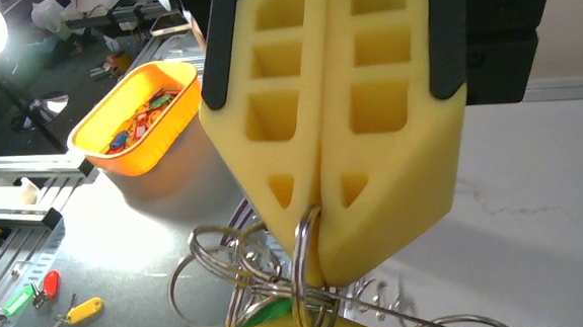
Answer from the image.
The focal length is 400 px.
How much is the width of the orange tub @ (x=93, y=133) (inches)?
roughly 9.5 in
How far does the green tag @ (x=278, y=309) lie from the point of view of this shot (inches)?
roughly 3.4 in
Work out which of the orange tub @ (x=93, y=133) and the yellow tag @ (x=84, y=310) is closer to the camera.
the yellow tag
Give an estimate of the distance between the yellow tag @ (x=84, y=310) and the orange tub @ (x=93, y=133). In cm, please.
roughly 33.0 cm
